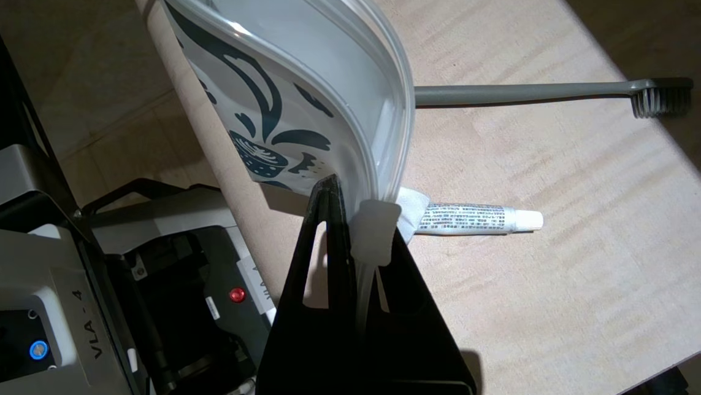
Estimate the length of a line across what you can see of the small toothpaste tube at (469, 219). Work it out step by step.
Actual size ≈ 5.6 cm
Opposite edges: (421, 218), (543, 221)
Size in pixels = √((543 − 421)² + (221 − 218)²) = 122 px
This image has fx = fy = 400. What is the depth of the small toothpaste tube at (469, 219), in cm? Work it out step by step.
Distance from the camera = focal length × actual size ÷ size in pixels = 400 × 5.6 ÷ 122 = 18.4 cm
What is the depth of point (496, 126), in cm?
20.1
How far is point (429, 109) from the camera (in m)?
0.21
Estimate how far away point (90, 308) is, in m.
0.35
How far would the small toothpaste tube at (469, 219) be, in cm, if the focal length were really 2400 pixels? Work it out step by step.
Distance from the camera = focal length × actual size ÷ size in pixels = 2400 × 5.6 ÷ 122 = 110.2 cm
